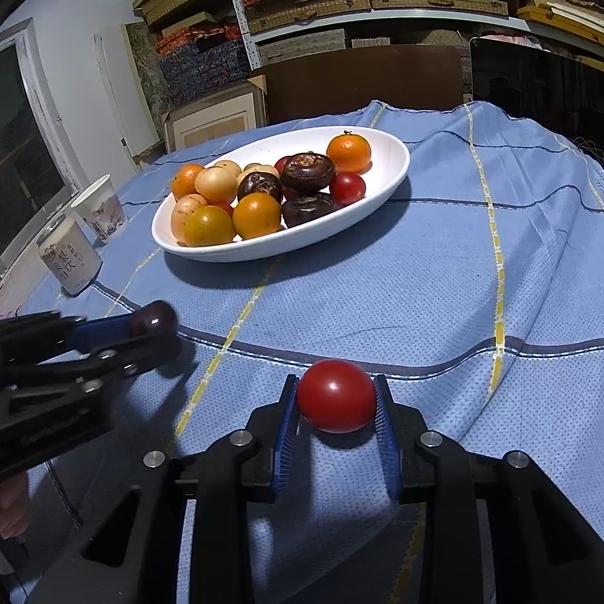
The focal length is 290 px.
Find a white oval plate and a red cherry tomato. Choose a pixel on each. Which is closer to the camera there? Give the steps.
White oval plate: pixel (388, 147), depth ≈ 26.1 cm
Red cherry tomato: pixel (336, 395), depth ≈ 10.0 cm
Depths: 10.0 < 26.1
Closer to the camera: red cherry tomato
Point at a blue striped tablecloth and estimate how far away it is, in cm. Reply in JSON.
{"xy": [502, 252], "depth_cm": 18.0}
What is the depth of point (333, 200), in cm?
20.5
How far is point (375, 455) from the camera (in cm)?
11.7
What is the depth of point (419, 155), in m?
0.286
